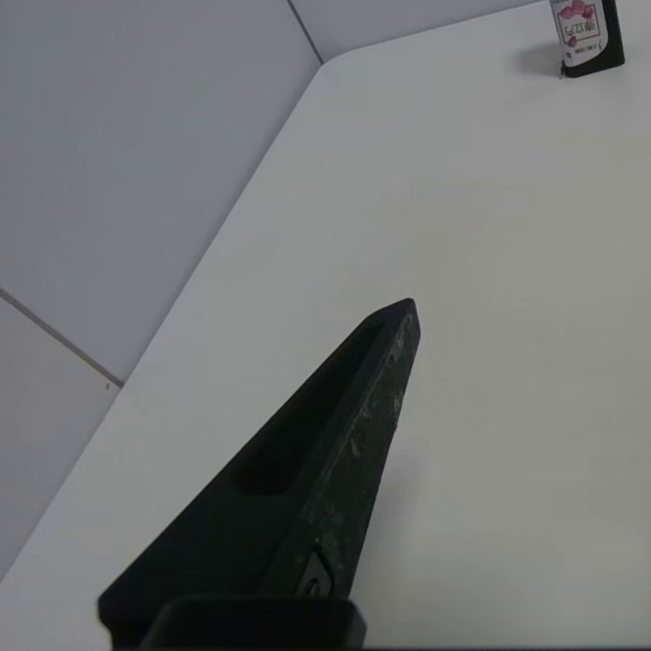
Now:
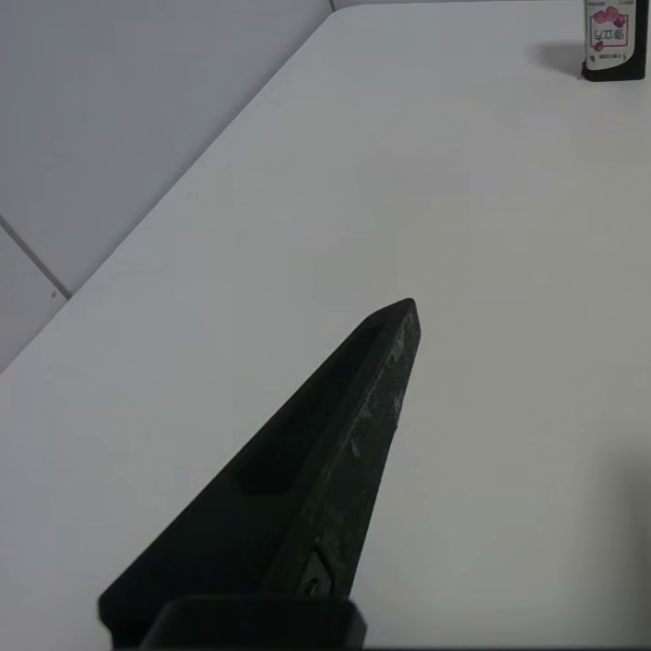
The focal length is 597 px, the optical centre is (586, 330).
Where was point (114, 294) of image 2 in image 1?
[159, 373]
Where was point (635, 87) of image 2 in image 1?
[617, 73]
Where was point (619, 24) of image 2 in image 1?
[587, 15]
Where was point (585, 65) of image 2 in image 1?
[564, 62]
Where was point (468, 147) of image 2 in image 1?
[462, 167]
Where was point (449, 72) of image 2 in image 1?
[435, 98]
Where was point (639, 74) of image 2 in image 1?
[619, 60]
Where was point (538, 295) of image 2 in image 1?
[545, 301]
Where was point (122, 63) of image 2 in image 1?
[130, 157]
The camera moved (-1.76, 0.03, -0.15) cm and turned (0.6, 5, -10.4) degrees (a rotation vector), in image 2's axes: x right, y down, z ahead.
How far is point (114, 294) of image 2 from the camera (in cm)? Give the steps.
Same point in image 1: (159, 373)
Lens distortion: too large to triangulate
Depth ≈ 27.3 cm
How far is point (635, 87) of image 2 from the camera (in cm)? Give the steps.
Same point in image 1: (617, 73)
Lens distortion: small
Corrected for the turn = (617, 73) rotated by (-0.6, -5, 10.4) degrees = (610, 86)
Parallax in x = 610 - 635 = -25 px
Pixels from centre = 610 - 586 = 24 px
Depth = (focal length · move right - pixels from centre · move ahead) / parallax = (597 · (-1.76) - 24 · (-0.15)) / (-25) = (-1050.72 - (-3.6)) / (-25) = -1047.12 / (-25) = 41.9 cm
